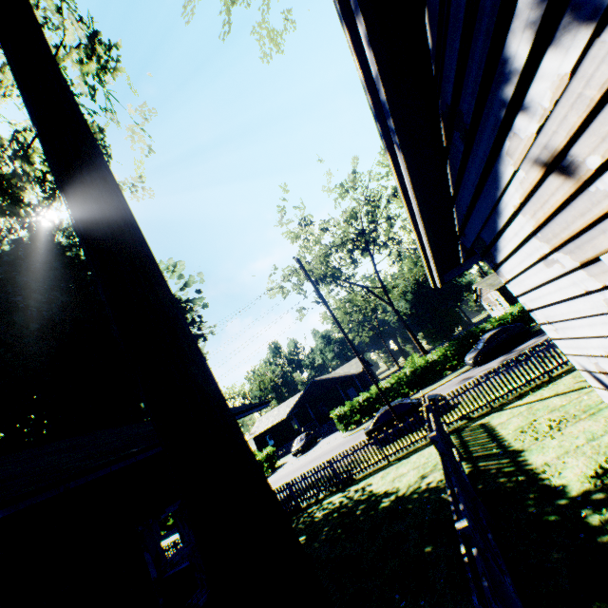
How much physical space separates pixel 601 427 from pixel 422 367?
72.4 ft

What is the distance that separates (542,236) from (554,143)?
1021 millimetres

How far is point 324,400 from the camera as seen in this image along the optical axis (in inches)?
1767

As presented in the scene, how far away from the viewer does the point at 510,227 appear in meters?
3.23

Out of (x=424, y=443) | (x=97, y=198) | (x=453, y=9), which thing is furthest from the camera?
(x=424, y=443)

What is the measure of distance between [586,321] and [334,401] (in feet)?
143

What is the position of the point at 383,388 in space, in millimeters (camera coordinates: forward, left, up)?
(29750, -7763, -8228)

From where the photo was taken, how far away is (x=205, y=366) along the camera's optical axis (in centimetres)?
371

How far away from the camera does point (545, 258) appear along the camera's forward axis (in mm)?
3010

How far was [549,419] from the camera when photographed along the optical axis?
29.0ft

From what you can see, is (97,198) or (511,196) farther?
(97,198)

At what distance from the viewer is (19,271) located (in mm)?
11852

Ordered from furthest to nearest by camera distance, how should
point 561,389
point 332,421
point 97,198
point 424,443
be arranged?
point 332,421 → point 424,443 → point 561,389 → point 97,198

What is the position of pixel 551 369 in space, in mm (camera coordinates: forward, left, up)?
(12234, -9960, -2619)

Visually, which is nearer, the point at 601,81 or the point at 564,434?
the point at 601,81

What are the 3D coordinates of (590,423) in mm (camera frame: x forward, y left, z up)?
(7570, -7133, -2969)

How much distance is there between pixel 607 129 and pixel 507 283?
285 cm

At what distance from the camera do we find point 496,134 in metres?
2.53

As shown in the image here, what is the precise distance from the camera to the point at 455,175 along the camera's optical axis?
11.8 feet

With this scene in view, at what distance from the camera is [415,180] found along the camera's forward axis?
347 centimetres

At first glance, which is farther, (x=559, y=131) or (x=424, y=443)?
(x=424, y=443)

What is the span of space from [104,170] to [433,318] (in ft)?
226

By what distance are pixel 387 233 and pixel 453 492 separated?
1280 inches
